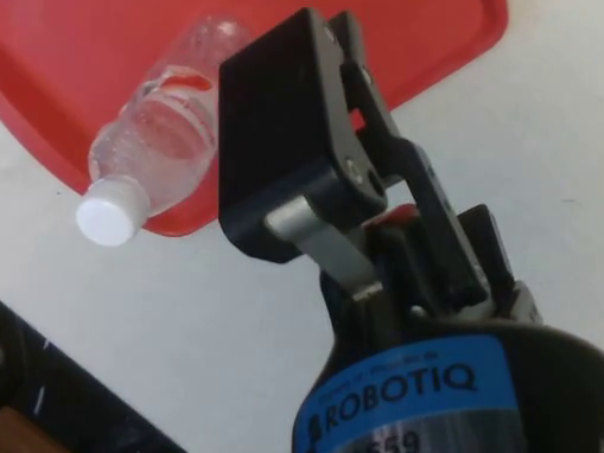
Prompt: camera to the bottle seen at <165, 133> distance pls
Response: About 397 millimetres

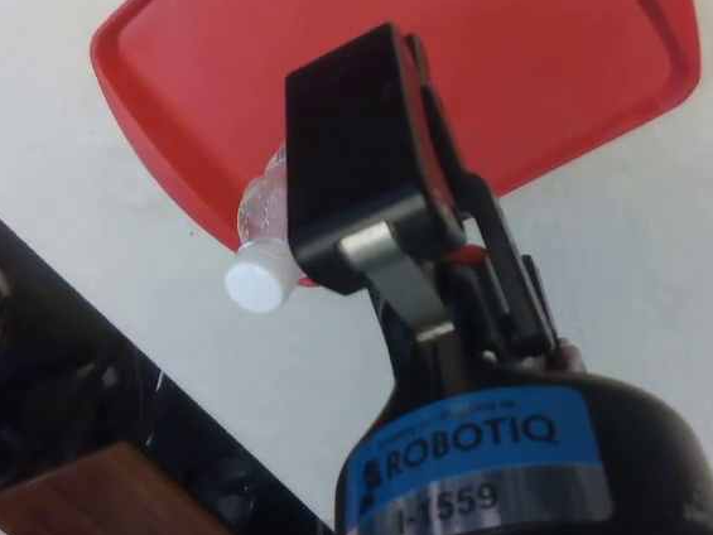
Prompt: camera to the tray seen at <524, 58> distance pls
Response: About 497 millimetres

